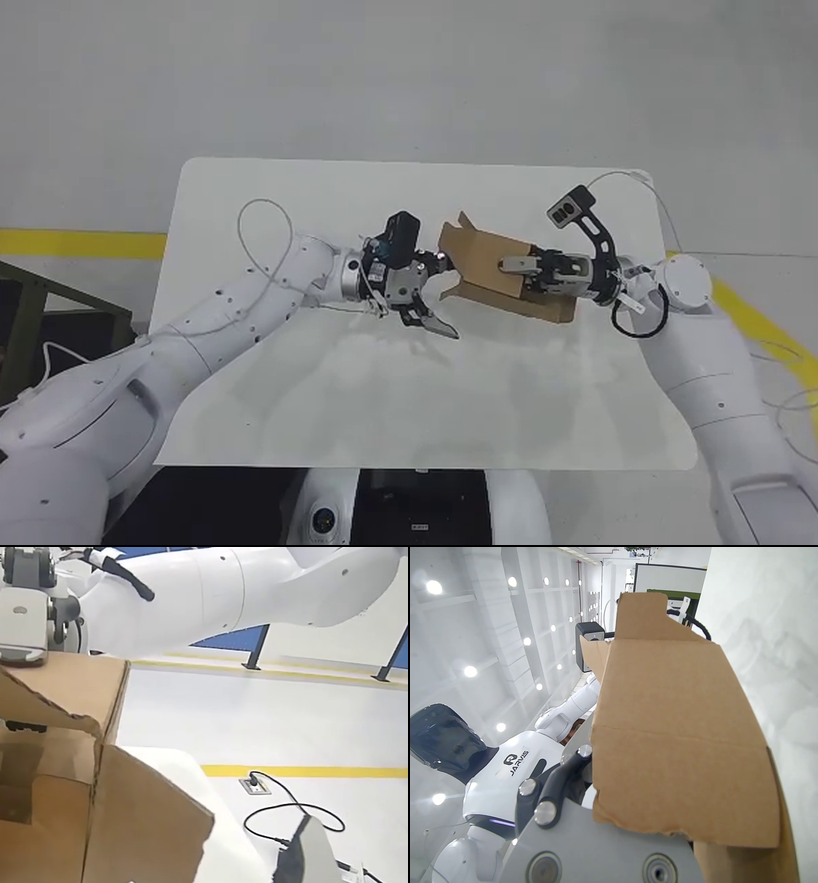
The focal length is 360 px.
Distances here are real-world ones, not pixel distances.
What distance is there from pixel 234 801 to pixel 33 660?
1602 mm

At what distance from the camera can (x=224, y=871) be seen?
404mm

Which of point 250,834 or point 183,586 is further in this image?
point 250,834

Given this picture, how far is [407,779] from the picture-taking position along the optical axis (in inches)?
88.72

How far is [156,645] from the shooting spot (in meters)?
0.352

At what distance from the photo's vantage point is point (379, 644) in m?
4.085

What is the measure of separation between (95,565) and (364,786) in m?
2.062

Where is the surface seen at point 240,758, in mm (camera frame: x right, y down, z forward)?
(194, 234, 2043)

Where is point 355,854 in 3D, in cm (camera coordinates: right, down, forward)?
(61.1, 55.9, 150.8)

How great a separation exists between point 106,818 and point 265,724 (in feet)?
8.101

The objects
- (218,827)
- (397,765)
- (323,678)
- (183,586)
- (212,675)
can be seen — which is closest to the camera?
(183,586)

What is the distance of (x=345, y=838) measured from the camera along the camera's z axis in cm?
159.3

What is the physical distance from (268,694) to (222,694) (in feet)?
1.311

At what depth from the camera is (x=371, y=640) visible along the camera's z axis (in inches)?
159.10

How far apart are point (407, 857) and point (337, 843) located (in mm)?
294

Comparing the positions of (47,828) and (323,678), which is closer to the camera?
(47,828)

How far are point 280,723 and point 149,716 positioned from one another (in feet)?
2.910

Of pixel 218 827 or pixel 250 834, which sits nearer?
pixel 218 827

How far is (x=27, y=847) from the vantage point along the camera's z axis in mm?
98

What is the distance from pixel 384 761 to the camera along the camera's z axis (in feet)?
7.861

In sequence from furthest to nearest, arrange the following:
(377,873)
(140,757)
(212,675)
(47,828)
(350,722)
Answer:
(212,675) > (350,722) > (377,873) > (140,757) > (47,828)

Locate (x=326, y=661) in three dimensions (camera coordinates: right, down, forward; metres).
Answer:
(1.177, -0.492, 4.088)

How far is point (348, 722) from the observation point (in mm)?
2866
